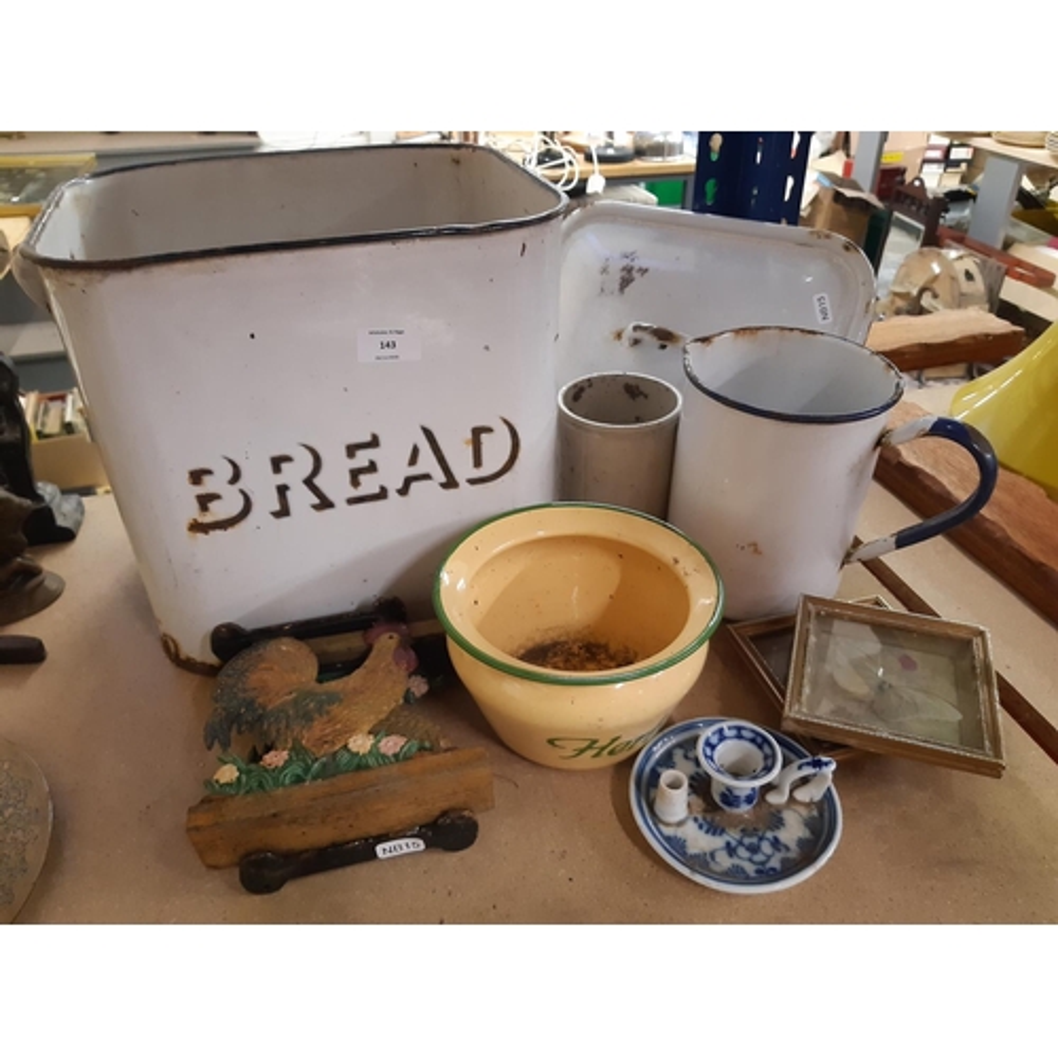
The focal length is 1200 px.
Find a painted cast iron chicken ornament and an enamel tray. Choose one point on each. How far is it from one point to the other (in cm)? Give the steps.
Painted cast iron chicken ornament: pixel (314, 705), depth ≈ 63.3 cm
Enamel tray: pixel (697, 282), depth ≈ 84.7 cm
Offset in the image plane ≈ 35.3 cm
Depth offset = 84.7 - 63.3 = 21.4 cm
Straight-line distance = √(offset in the image plane² + depth offset²) = √(35.3² + 21.4²) = 41.3 cm
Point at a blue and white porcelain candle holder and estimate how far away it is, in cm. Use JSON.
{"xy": [756, 767], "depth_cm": 64.4}
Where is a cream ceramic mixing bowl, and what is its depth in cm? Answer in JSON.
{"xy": [576, 627], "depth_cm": 72.5}
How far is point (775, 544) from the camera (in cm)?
70.7
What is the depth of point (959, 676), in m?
0.67
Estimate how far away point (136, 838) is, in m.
0.64
